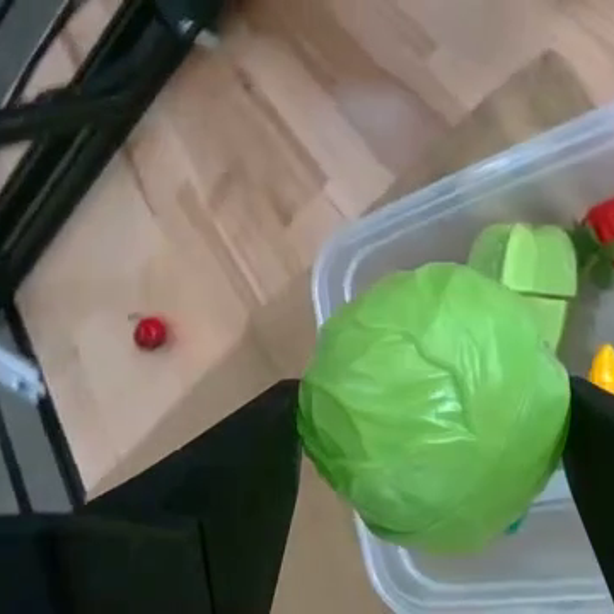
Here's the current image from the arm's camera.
Input: How broad is the round green cabbage in inches? Tell me briefly.
Output: Close to 1.8 in.
